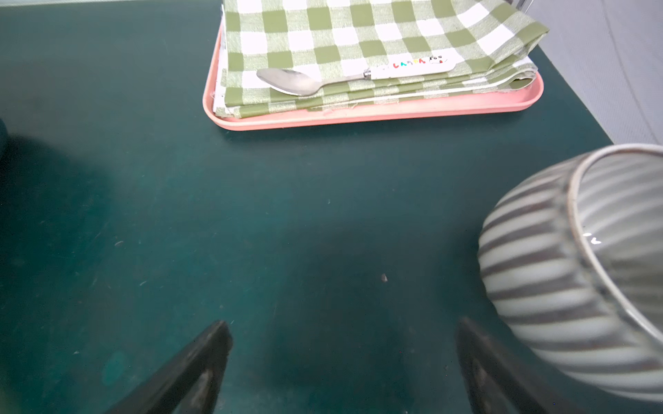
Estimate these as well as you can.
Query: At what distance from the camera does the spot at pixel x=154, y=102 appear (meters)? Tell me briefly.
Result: From the lens, the spot at pixel x=154, y=102 is about 0.230 meters away.
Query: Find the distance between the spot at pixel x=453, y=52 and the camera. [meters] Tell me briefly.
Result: Seen from the camera, the spot at pixel x=453, y=52 lies at a depth of 0.241 meters.
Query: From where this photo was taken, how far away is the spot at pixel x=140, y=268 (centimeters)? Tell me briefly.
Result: The depth of the spot at pixel x=140, y=268 is 15.9 centimeters.
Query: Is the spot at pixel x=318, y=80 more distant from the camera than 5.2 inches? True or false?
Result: true
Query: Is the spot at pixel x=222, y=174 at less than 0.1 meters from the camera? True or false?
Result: false
